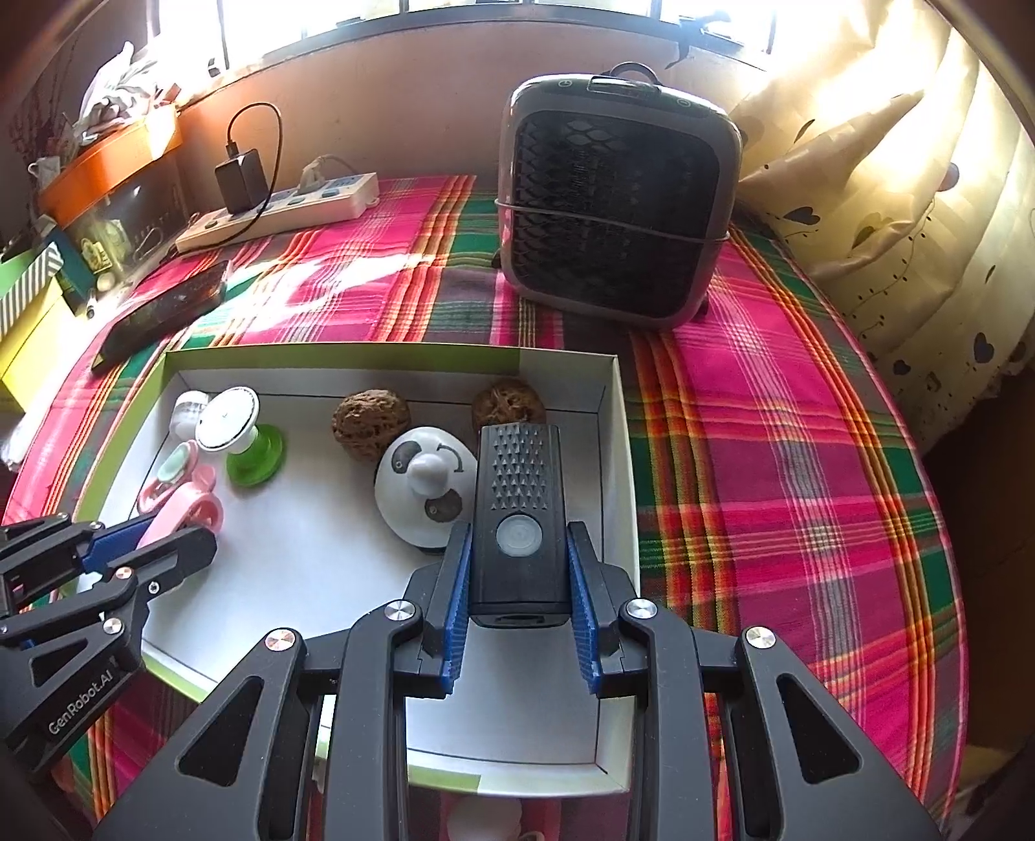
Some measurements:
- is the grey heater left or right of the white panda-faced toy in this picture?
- right
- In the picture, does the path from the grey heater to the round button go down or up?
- down
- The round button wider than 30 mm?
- no
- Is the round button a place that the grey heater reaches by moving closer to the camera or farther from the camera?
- closer
